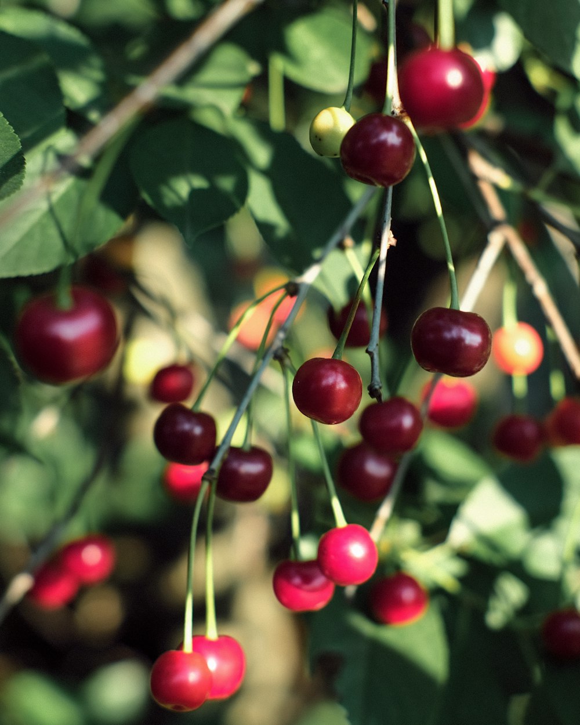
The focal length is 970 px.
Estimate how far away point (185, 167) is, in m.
0.26
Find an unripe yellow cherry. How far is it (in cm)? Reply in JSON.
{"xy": [330, 130], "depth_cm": 20.8}
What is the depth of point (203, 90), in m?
0.28
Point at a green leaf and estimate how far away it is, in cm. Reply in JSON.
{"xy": [189, 176], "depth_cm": 25.9}
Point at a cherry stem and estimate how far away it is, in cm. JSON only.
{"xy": [438, 217], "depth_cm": 20.2}
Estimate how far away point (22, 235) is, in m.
0.24
